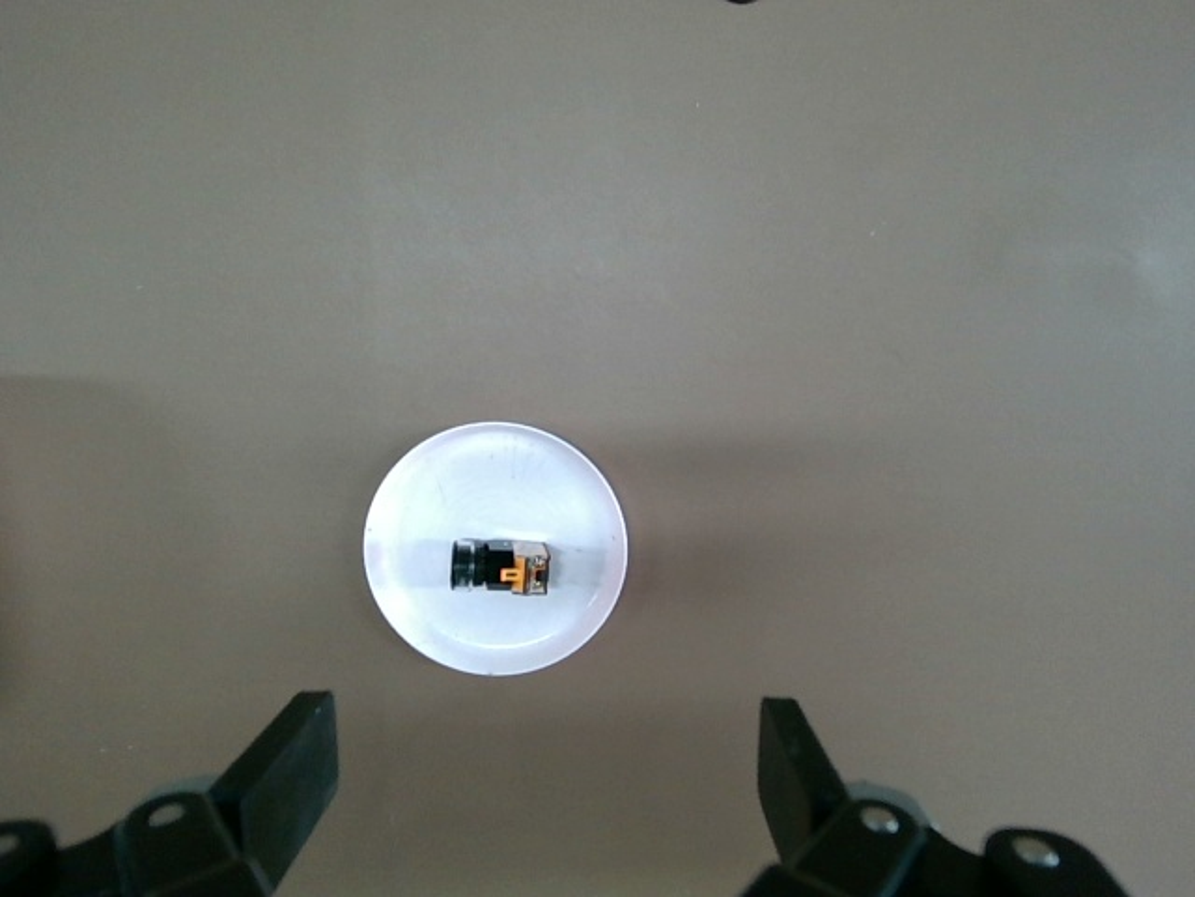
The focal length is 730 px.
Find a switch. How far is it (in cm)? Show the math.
Position in the image: (499, 565)
Edges: (453, 562), (547, 569)
Size in the image = √((547 - 453)² + (569 - 562)²) = 94 px
Real size ≈ 6.5 cm
Depth = focal length · real size / size in the image = 730 · 6.5 / 94 = 50.5 cm
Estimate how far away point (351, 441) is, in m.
0.51
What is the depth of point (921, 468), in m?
0.53
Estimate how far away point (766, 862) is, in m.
0.57
